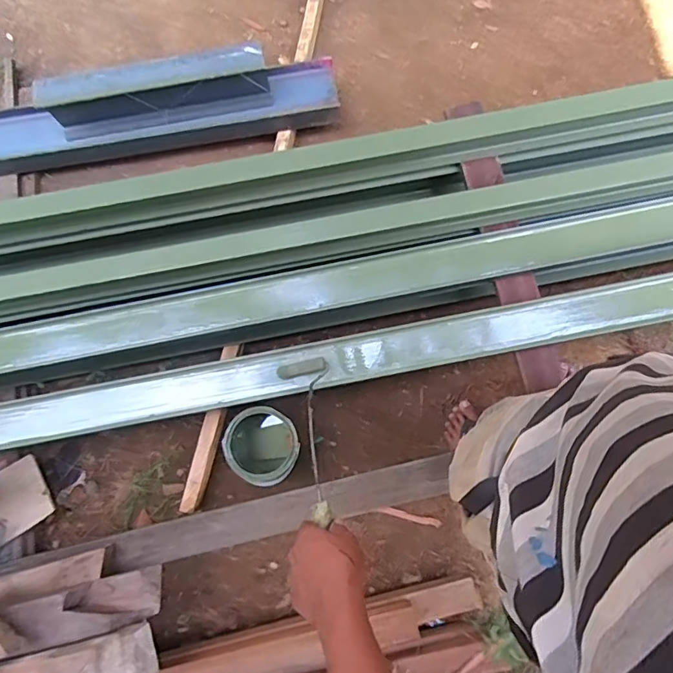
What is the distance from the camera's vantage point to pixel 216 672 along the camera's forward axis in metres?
1.122

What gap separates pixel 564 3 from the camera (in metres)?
1.530

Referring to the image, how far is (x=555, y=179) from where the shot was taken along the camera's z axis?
107.9cm

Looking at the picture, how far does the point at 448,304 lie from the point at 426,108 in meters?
0.613

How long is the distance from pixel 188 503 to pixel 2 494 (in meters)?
0.455

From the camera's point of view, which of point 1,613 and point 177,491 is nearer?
point 1,613

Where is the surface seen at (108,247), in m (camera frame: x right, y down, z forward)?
(-0.544, -0.212, 1.209)

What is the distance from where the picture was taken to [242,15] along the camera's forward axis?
5.150ft

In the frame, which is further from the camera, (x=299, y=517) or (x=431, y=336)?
(x=299, y=517)

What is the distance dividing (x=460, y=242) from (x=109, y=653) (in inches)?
42.52

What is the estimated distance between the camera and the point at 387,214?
109.7 centimetres

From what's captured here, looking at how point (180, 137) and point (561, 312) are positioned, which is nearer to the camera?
point (561, 312)

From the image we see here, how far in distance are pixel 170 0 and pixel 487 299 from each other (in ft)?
4.474

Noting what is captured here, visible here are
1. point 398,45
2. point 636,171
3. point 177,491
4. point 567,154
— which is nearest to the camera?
point 636,171

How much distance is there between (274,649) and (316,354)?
68.3cm

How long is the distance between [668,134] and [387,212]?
28.59 inches

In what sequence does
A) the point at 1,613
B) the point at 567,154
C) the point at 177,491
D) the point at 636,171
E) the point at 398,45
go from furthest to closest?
the point at 398,45 → the point at 177,491 → the point at 567,154 → the point at 636,171 → the point at 1,613

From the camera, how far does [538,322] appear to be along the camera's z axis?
3.605 ft

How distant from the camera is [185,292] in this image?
1.148 metres

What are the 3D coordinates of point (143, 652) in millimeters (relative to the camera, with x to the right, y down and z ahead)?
(-372, 611, 977)

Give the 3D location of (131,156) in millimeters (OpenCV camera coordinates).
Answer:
(-601, -527, 1482)

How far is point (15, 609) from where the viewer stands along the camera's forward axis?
100.6 centimetres

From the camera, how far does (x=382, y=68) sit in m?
1.519
